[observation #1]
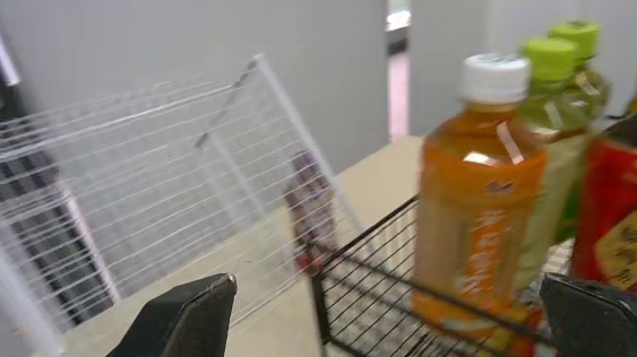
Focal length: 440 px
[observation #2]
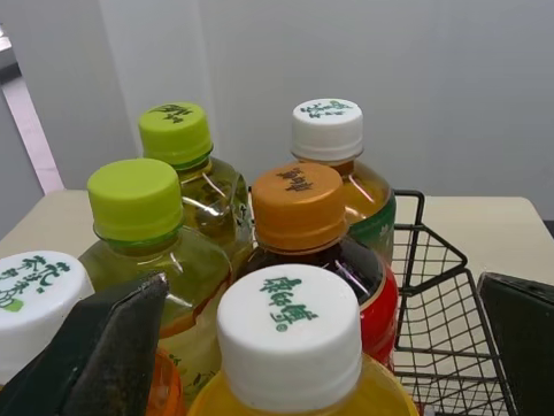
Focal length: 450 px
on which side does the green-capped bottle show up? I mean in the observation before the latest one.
Right

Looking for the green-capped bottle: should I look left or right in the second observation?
Left

